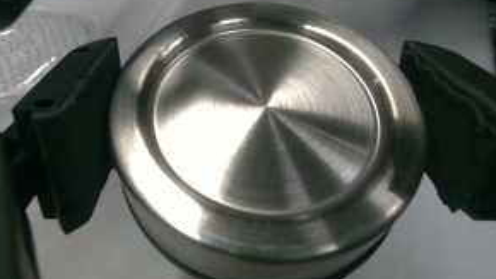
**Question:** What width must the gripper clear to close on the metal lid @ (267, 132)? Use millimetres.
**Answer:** roughly 65 mm

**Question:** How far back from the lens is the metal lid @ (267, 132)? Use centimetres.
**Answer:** roughly 7.8 cm

